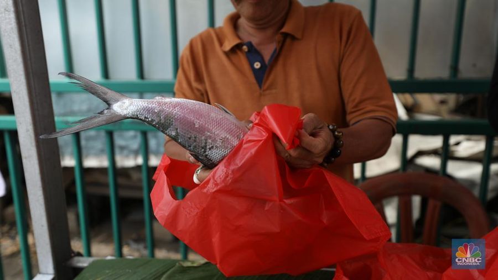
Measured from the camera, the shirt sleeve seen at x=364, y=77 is 118 centimeters away.
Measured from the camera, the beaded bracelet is 99 centimeters away.
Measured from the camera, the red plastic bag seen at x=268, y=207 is 85 centimeters away.
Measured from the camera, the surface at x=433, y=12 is 158 centimeters away.
